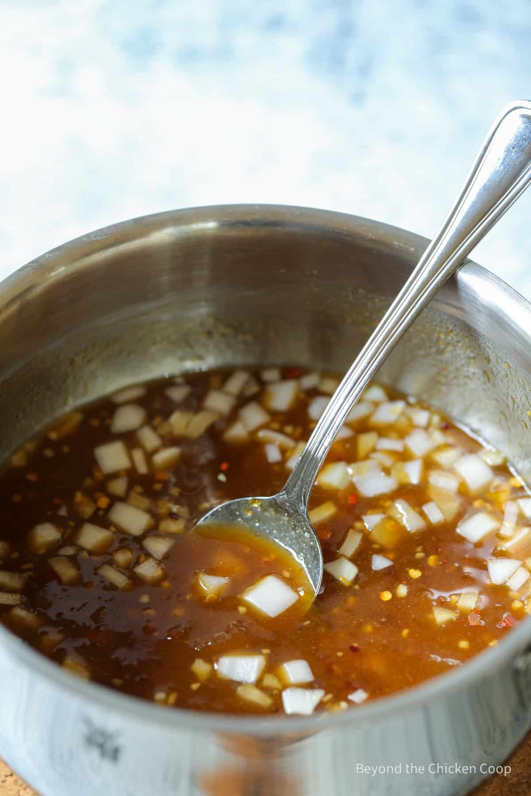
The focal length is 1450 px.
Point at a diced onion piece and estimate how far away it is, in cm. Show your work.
Pixel: (271, 595)
Endpoints: (243, 593), (298, 598)
Apparent size = √((298 − 243)² + (598 − 593)²) = 55 px
Actual size ≈ 1.6 cm
Distance = focal length × actual size / apparent size = 1450 × 1.6 / 55 = 42.2 cm
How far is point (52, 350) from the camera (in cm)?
46.1
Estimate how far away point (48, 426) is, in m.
0.473
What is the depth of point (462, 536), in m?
0.445
